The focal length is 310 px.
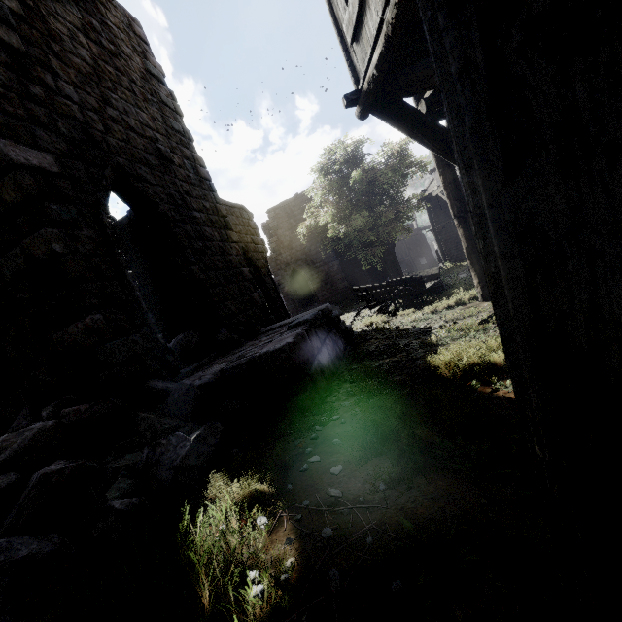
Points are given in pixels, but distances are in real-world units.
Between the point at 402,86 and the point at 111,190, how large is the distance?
18.2 feet

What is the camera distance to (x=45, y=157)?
452cm

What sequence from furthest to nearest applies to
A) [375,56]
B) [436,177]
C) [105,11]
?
[436,177]
[105,11]
[375,56]

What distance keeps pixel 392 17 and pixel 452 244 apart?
24801 mm

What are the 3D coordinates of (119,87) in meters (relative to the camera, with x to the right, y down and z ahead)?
(-4.32, -5.02, 7.00)

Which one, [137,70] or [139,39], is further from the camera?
[139,39]

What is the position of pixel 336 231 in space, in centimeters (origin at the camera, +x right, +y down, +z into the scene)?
(148, -454, 1783)

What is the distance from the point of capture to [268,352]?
427 cm

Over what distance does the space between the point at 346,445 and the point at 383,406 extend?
1.94ft

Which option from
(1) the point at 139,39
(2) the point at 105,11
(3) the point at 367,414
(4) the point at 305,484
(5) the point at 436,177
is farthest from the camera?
(5) the point at 436,177

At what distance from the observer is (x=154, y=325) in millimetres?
5250

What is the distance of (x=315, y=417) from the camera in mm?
3906

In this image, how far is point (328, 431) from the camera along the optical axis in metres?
3.39

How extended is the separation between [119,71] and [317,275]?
71.3ft

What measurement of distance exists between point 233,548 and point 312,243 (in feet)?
89.4

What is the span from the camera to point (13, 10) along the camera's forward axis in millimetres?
4973

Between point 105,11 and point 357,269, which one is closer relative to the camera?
point 105,11

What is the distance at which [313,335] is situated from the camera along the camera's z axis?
5391 mm

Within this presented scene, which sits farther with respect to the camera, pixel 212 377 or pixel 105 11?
pixel 105 11

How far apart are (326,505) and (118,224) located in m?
9.70

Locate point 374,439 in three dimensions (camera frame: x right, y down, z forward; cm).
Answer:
(54, 108, 262)

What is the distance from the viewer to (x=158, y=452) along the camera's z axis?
113 inches

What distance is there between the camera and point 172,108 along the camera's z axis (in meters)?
9.07
